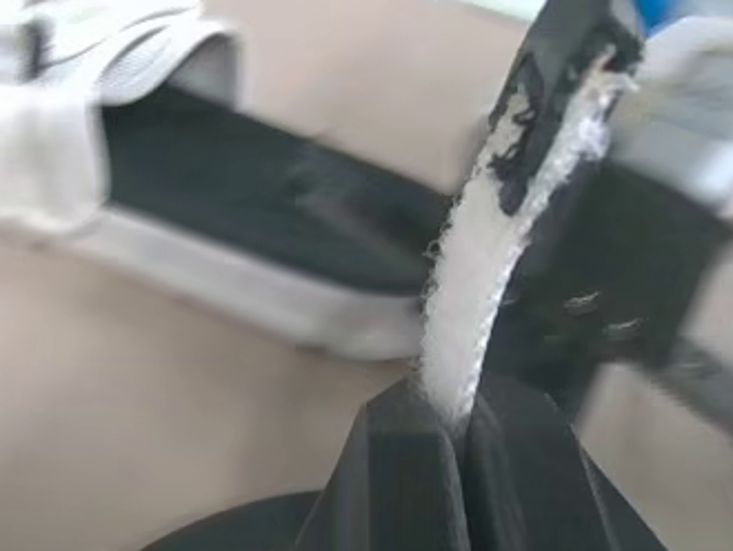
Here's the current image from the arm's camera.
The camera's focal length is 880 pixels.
Query: Is the distance from the camera to the point at 92,298 greater than the distance to the point at 611,294?
Result: yes
Query: depth of the point at 216,416
Roughly is fine.
Result: 24 cm
Query: Looking at this photo, what's the depth of the point at 298,396? Roughly is fine.
Result: 25 cm
Query: What is the distance between the point at 611,294 and the point at 216,416, measured point to point? Roughly is fine.
Result: 12 cm
